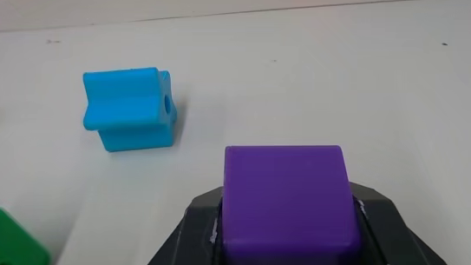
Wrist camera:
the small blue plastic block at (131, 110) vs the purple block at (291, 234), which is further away the small blue plastic block
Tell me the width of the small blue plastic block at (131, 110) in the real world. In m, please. 0.034 m
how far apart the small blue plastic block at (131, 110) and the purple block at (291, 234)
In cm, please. 8.7 cm
